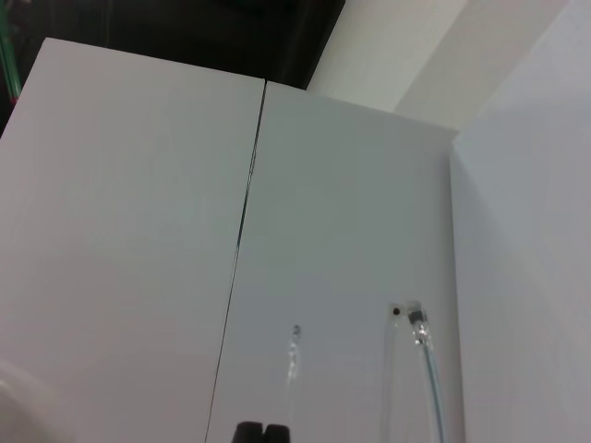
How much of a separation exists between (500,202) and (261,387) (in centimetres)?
44.6

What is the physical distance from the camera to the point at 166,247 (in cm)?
83.8

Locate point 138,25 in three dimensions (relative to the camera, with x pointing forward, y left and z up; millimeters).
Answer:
(3386, 977, 1189)

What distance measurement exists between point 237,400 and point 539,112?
57.8 cm

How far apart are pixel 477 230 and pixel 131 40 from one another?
311.4 centimetres

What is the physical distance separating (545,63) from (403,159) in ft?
0.990

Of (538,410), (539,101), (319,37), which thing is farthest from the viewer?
(319,37)

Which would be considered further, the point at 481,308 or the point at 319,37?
the point at 319,37

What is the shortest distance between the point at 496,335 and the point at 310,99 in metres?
0.527

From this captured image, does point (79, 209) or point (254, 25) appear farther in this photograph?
point (254, 25)

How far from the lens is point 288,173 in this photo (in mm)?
953

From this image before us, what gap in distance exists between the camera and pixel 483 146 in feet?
3.072

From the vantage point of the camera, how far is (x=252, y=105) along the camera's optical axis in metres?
0.997

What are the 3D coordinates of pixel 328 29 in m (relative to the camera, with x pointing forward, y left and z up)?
(3.062, -0.144, 1.054)

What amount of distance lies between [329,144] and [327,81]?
1930 millimetres

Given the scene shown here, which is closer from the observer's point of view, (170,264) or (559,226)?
(559,226)

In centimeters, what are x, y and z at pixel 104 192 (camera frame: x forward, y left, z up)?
(85.3, 29.9, 4.7)

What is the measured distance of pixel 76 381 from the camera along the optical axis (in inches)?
28.64

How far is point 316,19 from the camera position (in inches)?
117.45

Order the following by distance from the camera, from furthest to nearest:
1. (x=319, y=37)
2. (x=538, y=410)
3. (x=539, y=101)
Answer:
(x=319, y=37), (x=539, y=101), (x=538, y=410)

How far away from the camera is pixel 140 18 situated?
10.988 ft

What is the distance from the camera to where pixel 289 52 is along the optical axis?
3.254 m

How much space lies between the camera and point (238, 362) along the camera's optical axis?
790mm
